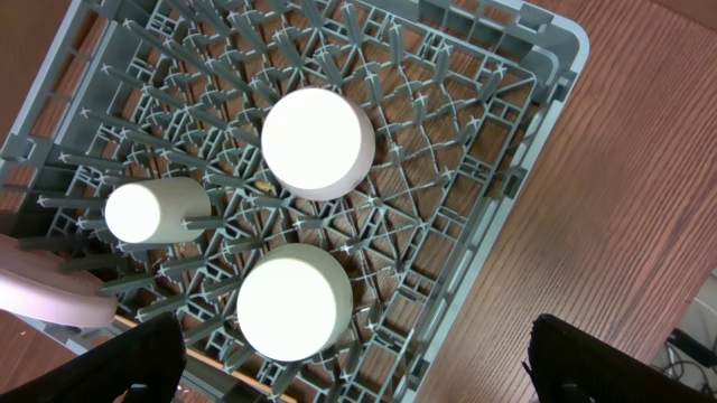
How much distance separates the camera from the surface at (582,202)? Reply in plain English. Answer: The distance between the lens and the surface at (582,202) is 40.3 centimeters.
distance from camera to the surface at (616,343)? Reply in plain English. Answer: Along the camera's viewing axis, the surface at (616,343) is 39.4 centimeters out.
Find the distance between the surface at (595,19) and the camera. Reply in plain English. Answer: The distance between the lens and the surface at (595,19) is 40.6 centimeters.
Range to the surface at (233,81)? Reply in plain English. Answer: From where the picture was taken, the surface at (233,81) is about 41.9 centimeters away.
